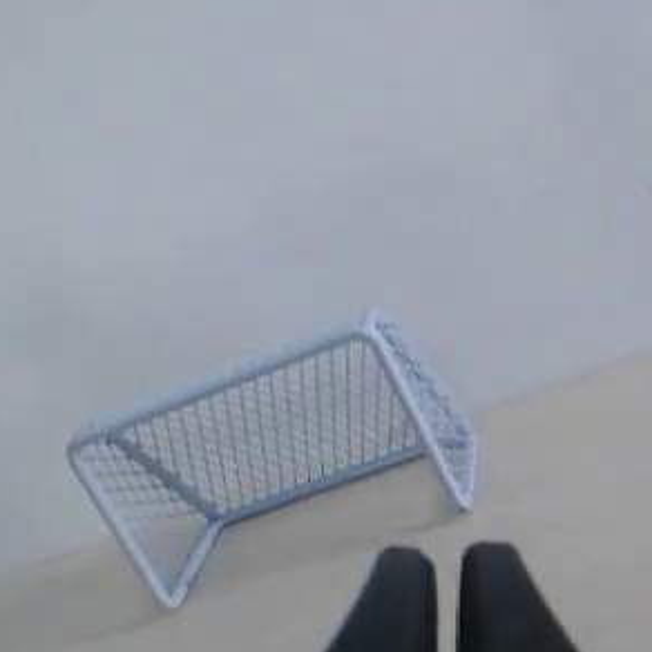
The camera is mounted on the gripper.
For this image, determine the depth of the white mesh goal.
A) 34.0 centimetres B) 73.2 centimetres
B) 73.2 centimetres
